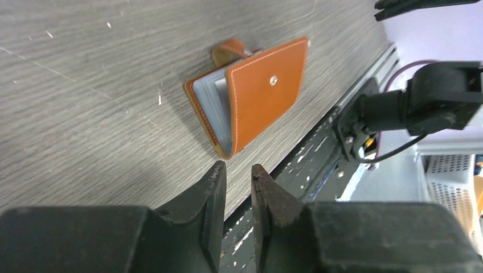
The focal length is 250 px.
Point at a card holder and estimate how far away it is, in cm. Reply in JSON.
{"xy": [242, 95], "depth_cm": 17.5}
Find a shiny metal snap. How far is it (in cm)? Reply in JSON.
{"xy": [274, 79], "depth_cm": 20.1}
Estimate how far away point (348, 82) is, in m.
0.405
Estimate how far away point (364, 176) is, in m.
0.414
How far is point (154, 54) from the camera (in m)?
0.180
